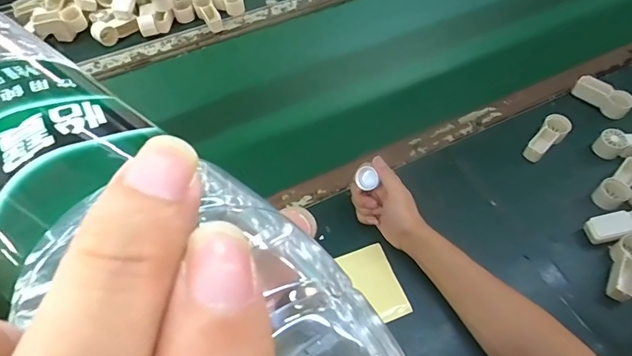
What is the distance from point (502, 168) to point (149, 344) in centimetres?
68.6

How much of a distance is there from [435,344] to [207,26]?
0.76m

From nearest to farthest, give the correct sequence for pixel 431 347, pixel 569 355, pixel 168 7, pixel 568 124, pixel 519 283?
pixel 569 355, pixel 431 347, pixel 519 283, pixel 568 124, pixel 168 7

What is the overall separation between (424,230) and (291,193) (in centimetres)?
21.6

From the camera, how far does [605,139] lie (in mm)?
674

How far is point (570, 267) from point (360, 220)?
29.8 cm

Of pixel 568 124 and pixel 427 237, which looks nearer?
pixel 427 237

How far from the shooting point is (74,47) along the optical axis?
931mm

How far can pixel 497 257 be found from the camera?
62.6cm

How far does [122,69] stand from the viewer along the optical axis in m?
0.87

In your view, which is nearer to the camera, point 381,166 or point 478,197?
point 381,166

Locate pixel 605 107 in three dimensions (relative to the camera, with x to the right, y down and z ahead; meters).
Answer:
(0.499, -0.122, 0.735)

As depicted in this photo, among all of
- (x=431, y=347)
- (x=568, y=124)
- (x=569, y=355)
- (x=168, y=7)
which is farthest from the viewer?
(x=168, y=7)

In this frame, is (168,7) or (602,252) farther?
(168,7)

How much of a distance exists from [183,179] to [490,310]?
0.52 m

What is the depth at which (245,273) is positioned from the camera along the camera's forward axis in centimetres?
7.3

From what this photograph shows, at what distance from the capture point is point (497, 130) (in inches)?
27.28

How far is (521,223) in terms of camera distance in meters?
0.64

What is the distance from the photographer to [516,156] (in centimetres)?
68.4

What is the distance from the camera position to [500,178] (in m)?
0.67

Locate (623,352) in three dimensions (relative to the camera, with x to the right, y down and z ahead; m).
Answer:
(0.386, 0.219, 0.529)

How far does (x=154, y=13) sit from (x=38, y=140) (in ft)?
2.98

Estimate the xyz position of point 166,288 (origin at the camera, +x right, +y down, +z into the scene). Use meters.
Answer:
(-0.023, 0.017, 0.068)
